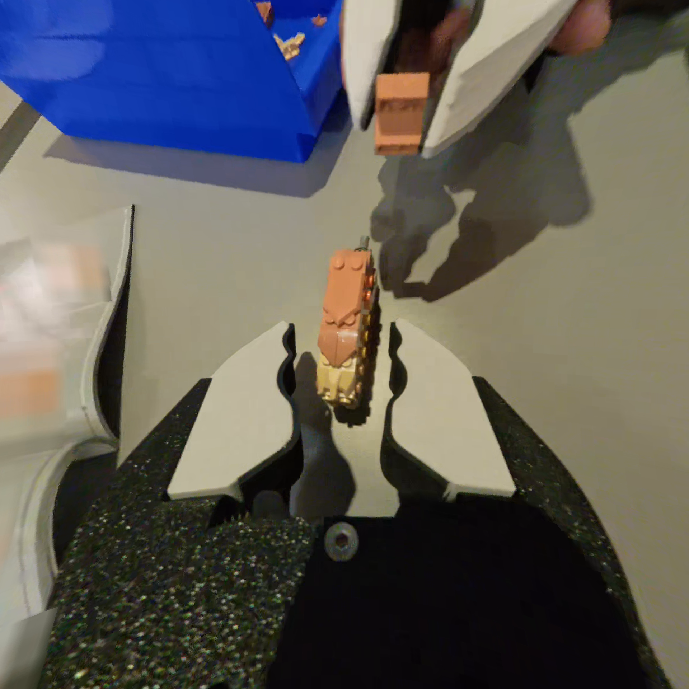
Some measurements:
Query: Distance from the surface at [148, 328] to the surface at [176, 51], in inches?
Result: It's about 6.4 inches.
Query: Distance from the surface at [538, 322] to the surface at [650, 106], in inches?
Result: It's about 6.9 inches.
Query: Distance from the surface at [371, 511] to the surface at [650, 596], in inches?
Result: It's about 4.2 inches.
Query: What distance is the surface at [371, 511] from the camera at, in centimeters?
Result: That's 13.3 centimeters.
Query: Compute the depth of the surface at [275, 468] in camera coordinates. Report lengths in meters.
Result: I'd estimate 0.069 meters.
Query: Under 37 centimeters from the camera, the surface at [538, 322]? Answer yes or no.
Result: Yes
